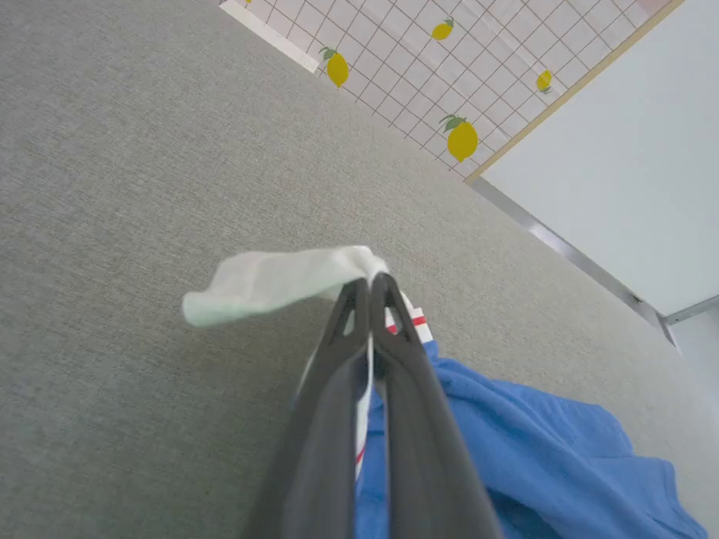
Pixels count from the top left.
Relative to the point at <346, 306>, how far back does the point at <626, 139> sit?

37.3 inches

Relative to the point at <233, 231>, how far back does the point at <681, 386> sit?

12.3 inches

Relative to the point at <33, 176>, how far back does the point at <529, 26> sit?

21.5 inches

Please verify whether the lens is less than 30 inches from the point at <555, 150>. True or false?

false

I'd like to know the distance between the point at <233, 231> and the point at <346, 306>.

5.7 inches

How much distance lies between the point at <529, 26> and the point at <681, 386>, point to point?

26.7 inches

